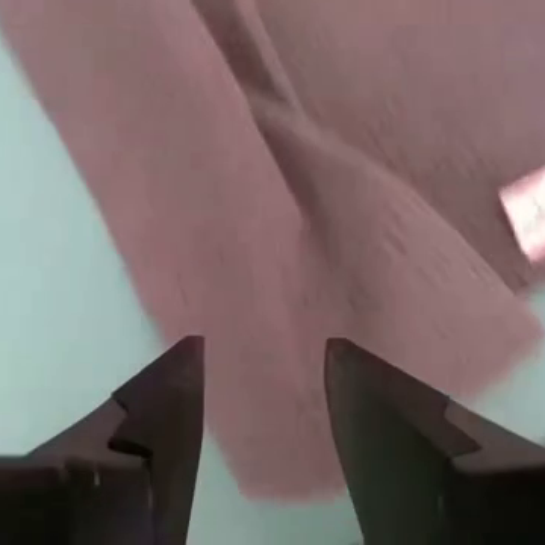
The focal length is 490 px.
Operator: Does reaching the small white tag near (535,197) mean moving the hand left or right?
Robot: right
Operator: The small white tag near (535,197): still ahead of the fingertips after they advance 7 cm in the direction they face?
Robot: Yes.
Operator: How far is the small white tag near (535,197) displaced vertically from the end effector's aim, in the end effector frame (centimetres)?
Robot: 0.8 up
